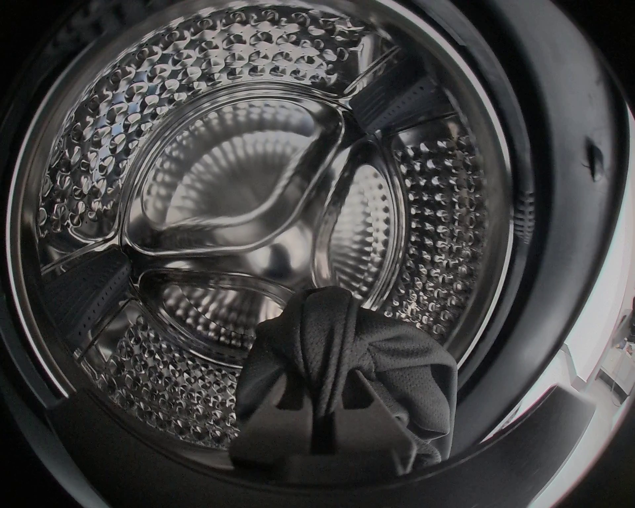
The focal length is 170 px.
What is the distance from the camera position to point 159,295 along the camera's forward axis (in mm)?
206
